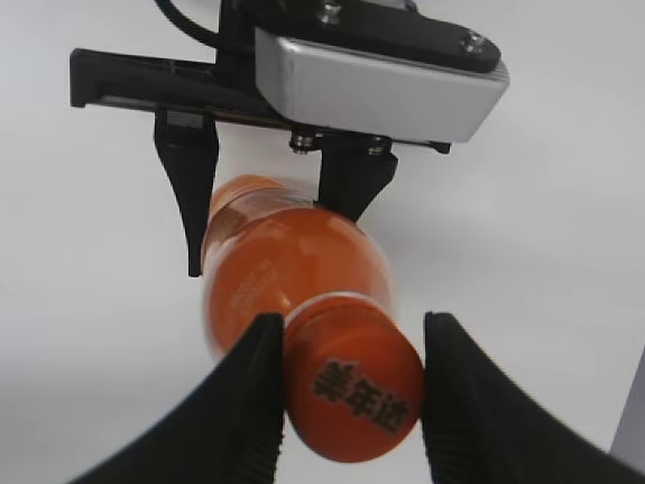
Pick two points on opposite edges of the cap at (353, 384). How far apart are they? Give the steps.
Actual size ≈ 3.5 cm
Edge pixels: (353, 295), (353, 462)
Apparent size = 462 - 295 = 167 px
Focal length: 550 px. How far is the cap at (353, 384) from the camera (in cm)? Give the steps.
Distance from the camera = focal length × actual size / apparent size = 550 × 3.5 / 167 = 11.5 cm
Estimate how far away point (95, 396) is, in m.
0.339
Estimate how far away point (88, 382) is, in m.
0.336
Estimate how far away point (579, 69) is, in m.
0.401
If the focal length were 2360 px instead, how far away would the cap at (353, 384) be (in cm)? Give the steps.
Distance from the camera = focal length × actual size / apparent size = 2360 × 3.5 / 167 = 49.5 cm
